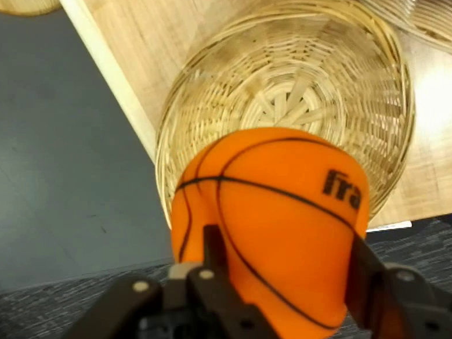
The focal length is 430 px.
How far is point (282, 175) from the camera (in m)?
0.156
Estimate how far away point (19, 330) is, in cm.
268.7
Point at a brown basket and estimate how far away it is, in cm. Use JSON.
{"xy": [302, 69], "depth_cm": 31.5}
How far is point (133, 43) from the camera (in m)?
0.339
